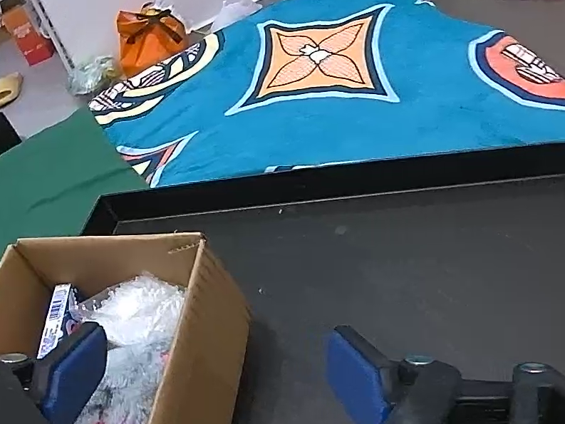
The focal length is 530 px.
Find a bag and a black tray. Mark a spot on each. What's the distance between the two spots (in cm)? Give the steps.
Bag: pixel (150, 33), depth ~ 134.9 cm
Black tray: pixel (475, 261), depth ~ 31.6 cm
Gap across the image ~ 59.9 cm
Depth gap = 134.9 - 31.6 = 103.3 cm
Distance = sqrt(gap across the image**2 + depth gap**2) = sqrt(59.9**2 + 103.3**2) = 119.4 cm
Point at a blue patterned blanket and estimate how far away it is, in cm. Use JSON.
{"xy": [336, 75], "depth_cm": 52.1}
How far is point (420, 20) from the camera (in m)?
0.535
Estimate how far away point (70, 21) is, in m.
1.427
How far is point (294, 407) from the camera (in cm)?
29.8
